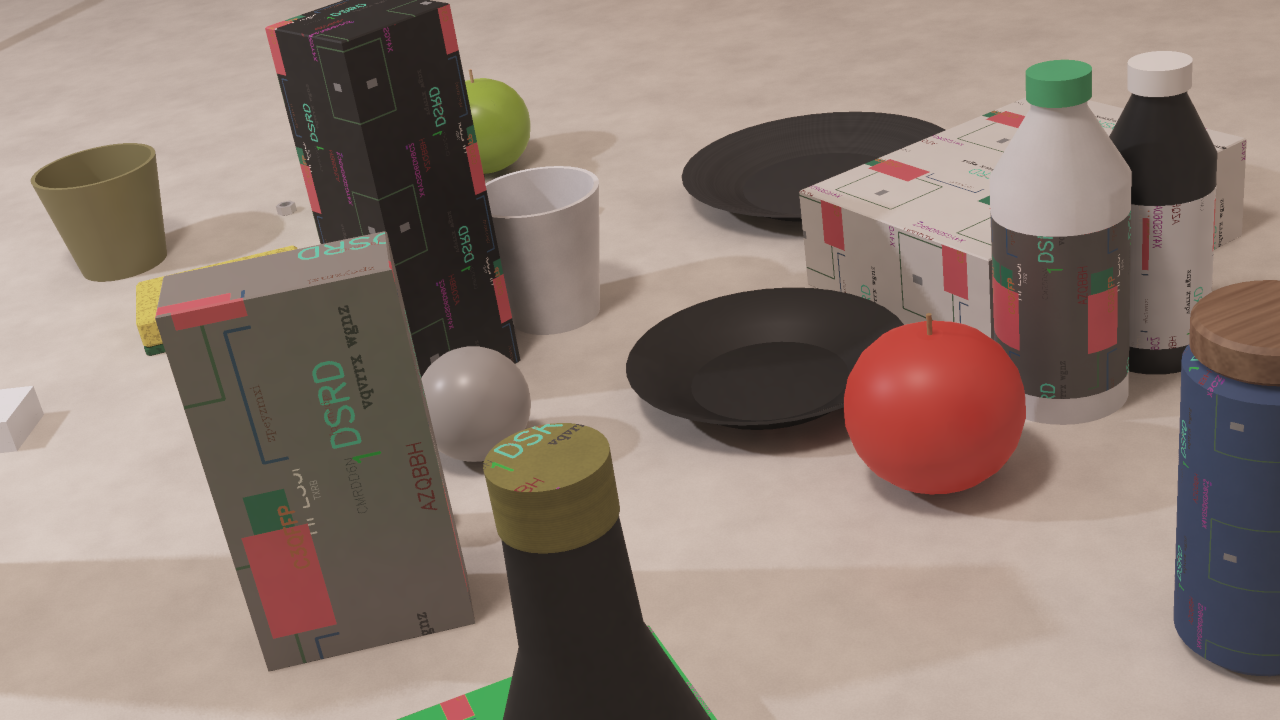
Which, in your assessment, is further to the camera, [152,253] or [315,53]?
[152,253]

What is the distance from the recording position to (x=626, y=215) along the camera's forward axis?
1.08 metres

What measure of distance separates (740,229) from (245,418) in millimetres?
483

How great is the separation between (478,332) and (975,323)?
27.8 centimetres

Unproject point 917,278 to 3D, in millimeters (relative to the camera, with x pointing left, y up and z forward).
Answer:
(-154, 45, 853)

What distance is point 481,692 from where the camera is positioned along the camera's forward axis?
0.60m

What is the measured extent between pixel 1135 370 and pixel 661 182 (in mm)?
431

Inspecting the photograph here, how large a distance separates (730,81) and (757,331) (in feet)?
1.58

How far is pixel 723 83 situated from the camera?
4.297 feet

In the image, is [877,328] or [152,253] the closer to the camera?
[877,328]

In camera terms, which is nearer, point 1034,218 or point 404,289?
point 1034,218

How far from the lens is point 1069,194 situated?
0.71m

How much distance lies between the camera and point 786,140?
1137 millimetres

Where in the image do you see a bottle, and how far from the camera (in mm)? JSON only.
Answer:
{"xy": [1063, 252], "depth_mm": 722}

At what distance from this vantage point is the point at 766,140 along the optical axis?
3.729ft

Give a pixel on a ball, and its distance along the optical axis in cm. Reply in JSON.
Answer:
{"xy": [475, 401], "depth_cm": 77.7}

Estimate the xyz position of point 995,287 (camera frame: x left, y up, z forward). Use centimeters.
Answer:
(-17.7, 3.6, 76.3)

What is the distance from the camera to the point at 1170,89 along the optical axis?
73.7 centimetres

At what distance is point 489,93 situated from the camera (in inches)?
45.62
